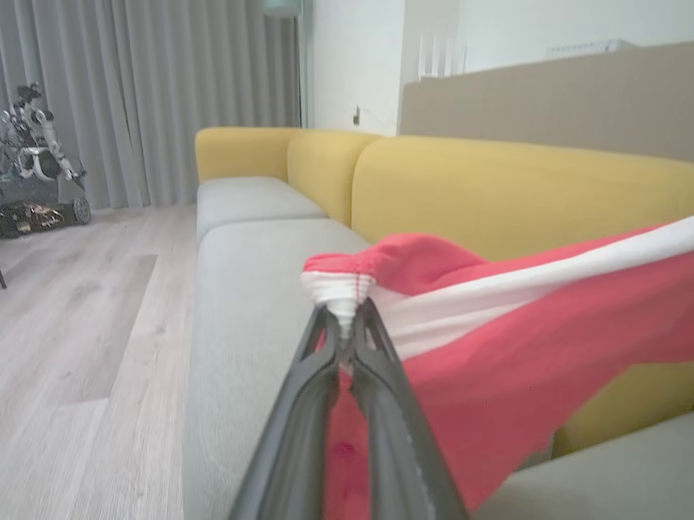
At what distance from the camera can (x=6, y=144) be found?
242.4 centimetres

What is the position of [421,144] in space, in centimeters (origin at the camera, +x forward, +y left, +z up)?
(107.4, -22.2, 34.5)

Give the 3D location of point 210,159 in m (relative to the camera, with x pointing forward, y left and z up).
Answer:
(2.521, 0.969, 0.717)

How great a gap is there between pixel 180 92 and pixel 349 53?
1702mm

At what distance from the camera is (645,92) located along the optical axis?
0.720 meters

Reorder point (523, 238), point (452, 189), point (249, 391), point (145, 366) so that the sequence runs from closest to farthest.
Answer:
point (249, 391) → point (523, 238) → point (452, 189) → point (145, 366)

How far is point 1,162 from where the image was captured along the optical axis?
246.5 cm

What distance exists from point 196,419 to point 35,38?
11.658ft

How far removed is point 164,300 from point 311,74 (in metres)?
2.278

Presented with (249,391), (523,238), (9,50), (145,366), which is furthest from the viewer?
(9,50)

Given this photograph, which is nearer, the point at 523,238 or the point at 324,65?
the point at 523,238

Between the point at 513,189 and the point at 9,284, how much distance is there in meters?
2.142

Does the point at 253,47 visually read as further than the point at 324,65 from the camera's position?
Yes

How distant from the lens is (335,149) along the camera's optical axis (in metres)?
1.600

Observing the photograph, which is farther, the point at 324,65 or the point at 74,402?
the point at 324,65

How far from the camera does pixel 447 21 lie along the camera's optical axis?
158.7cm

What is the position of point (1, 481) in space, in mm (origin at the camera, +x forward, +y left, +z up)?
(691, 752, -481)

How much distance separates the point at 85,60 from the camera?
8.836 ft

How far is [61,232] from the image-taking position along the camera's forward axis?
7.862ft

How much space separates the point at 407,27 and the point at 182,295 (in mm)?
1529

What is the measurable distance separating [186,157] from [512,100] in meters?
2.931

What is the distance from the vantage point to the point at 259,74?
3198 millimetres

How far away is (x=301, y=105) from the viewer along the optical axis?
10.818 ft
